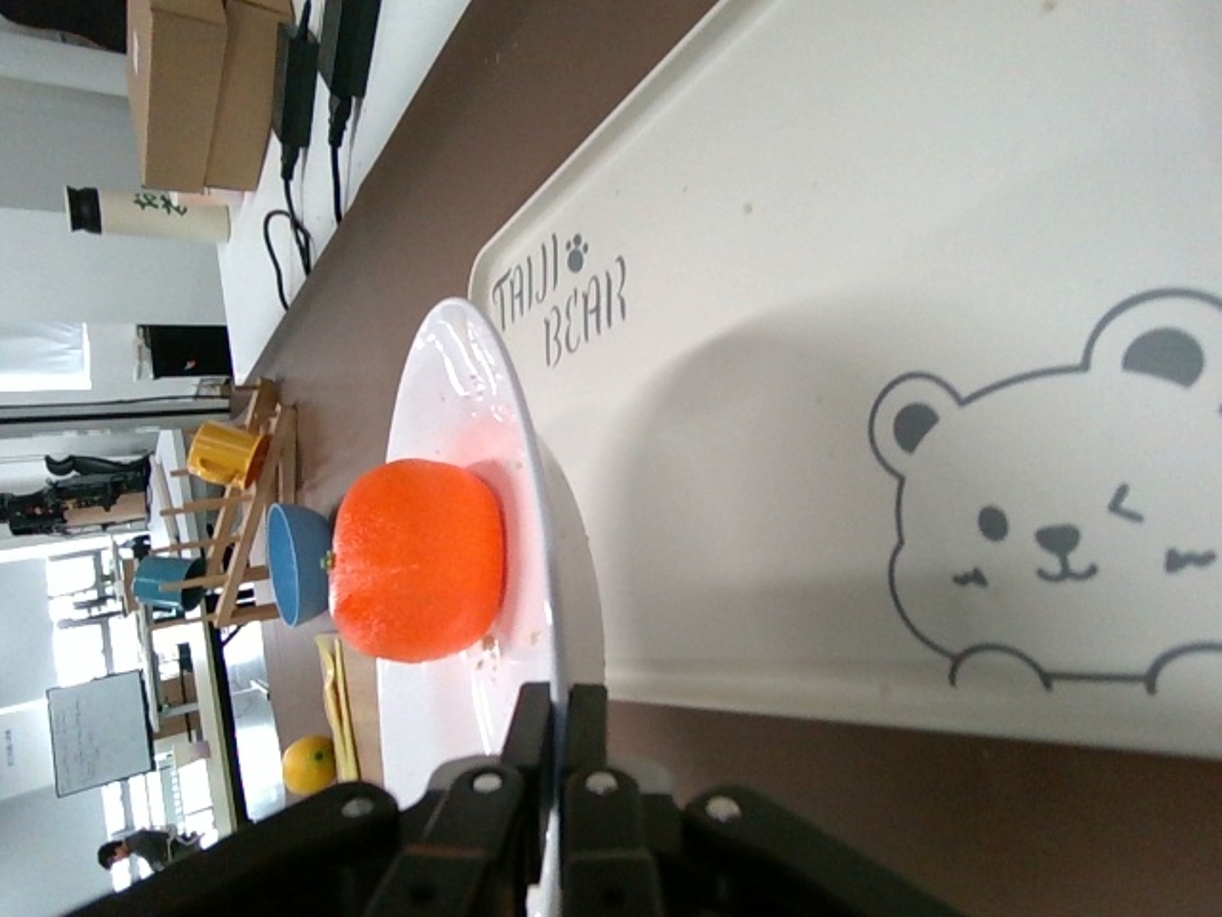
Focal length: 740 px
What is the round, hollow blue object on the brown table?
A bowl
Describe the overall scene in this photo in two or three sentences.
A black gripper holds the rim of a white plate with a bright orange fruit on it, above a cream tray printed with a cartoon bear. Mugs on a wooden rack, a blue bowl and another fruit are on the brown table. The view is turned sideways, with a bright room, a whiteboard and a person in the background.
The orange near (417, 560) — how wide is it in reality in centimeters? A rough figure will do.
The real-world width of the orange near (417, 560) is close to 6 cm.
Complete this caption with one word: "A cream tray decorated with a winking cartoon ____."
Bear
